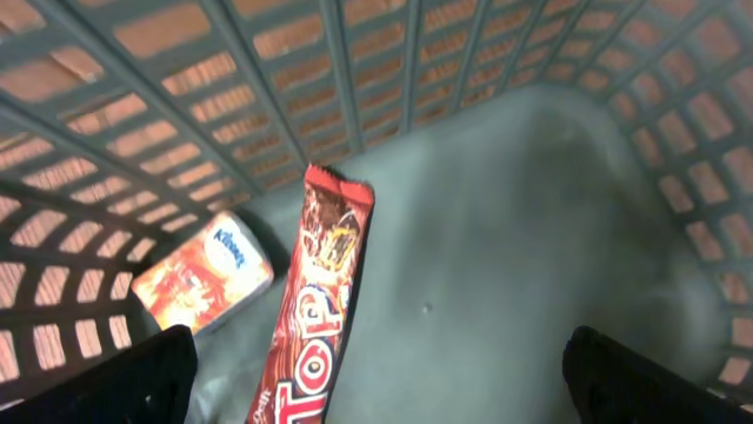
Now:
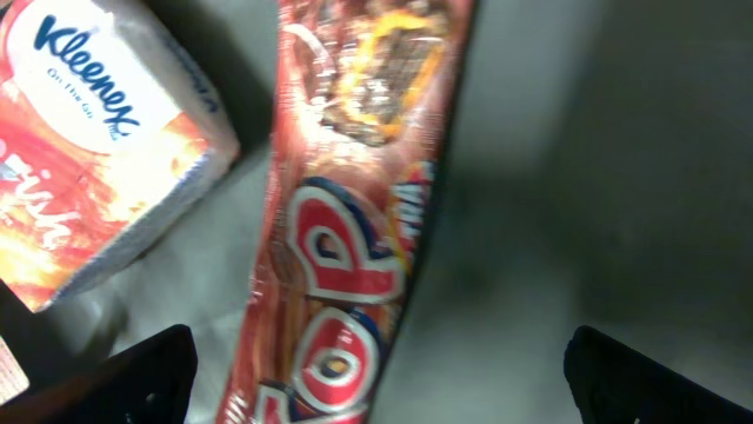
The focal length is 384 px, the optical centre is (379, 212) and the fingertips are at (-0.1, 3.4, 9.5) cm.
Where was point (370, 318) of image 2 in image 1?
[330, 342]
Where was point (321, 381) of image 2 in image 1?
[308, 375]
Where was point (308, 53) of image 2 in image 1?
[310, 241]
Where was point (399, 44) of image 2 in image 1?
[341, 238]
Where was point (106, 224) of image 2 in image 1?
[223, 304]
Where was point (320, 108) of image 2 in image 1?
[313, 259]
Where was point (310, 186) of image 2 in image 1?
[307, 288]
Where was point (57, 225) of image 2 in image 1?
[204, 303]
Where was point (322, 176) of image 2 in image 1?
[312, 283]
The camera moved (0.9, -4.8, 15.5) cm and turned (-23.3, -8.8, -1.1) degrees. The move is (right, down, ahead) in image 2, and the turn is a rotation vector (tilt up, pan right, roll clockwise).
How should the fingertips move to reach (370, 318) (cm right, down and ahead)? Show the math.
In image 1: (330, 342)
Lens distortion: small
With the camera's turn undone = (330, 342) rotated by (23.3, 8.8, 1.1) degrees = (390, 180)
Shift in y = 180 - 318 = -138 px
Pixels from centre = 180 - 212 = -32 px
Depth = (focal length × move down - pixels from centre × move ahead) / shift = (384 × (-4.8) - (-32) × 15.5) / (-138) = (-1843.2 - (-496)) / (-138) = -1347.2 / (-138) = 9.8 cm
Right of the camera = (x - centre x) × depth / focal length = (370 - 379) × 9.8 / 384 = -0.2 cm
Down from the camera = (y - centre y) × depth / focal length = (318 - 212) × 9.8 / 384 = 2.7 cm
Offset = (right, down, depth) - fingertips = (-0.2, 2.7, 9.8) - (-0.1, 3.4, 9.5) = (-0.1, -0.7, 0.3) cm
Is that point where the fingertips would close? yes
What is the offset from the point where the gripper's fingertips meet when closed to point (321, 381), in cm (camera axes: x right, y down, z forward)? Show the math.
In image 1: (308, 375)
Lens distortion: small
With the camera's turn undone = (308, 375) rotated by (23.3, 8.8, 1.1) degrees = (370, 208)
Shift in y = 208 - 381 = -173 px
Pixels from centre = 208 - 212 = -4 px
Depth = (focal length × move down - pixels from centre × move ahead) / shift = (384 × (-4.8) - (-4) × 15.5) / (-173) = (-1843.2 - (-62)) / (-173) = -1781.2 / (-173) = 10.3 cm
Right of the camera = (x - centre x) × depth / focal length = (321 - 379) × 10.3 / 384 = -1.6 cm
Down from the camera = (y - centre y) × depth / focal length = (381 - 212) × 10.3 / 384 = 4.5 cm
Offset = (right, down, depth) - fingertips = (-1.6, 4.5, 10.3) - (-0.1, 3.4, 9.5) = (-1.5, 1.1, 0.8) cm
Is that point where the fingertips would close? maybe
